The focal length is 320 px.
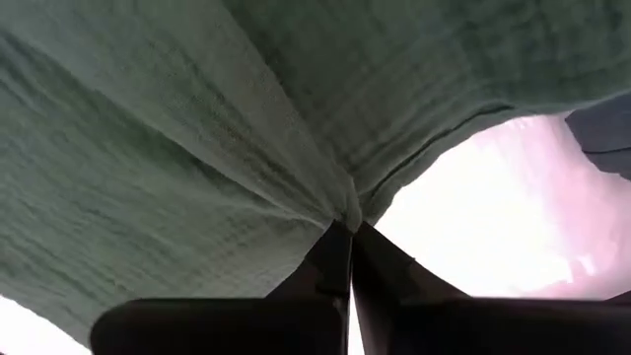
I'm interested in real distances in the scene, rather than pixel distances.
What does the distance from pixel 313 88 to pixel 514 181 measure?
0.108 meters

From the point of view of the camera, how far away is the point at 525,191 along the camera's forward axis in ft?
0.501

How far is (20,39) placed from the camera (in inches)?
3.87

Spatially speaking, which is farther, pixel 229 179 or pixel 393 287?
pixel 229 179

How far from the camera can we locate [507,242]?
166 mm

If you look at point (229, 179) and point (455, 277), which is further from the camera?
point (455, 277)

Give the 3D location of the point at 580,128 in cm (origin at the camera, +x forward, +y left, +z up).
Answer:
(13.6, -11.4, 2.2)

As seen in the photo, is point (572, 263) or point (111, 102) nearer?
point (111, 102)

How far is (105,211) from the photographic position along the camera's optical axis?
12.7 cm

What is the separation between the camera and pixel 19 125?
0.109m

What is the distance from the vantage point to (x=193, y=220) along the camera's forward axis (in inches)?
5.16

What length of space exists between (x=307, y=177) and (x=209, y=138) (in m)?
0.037

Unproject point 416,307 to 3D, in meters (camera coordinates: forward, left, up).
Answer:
(0.054, -0.017, -0.022)

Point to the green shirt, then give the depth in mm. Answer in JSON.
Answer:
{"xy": [347, 213], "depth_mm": 112}

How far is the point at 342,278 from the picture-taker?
2.57 inches

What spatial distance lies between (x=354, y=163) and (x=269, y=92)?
0.128 feet

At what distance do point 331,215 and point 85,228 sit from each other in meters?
0.101

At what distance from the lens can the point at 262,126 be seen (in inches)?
4.31
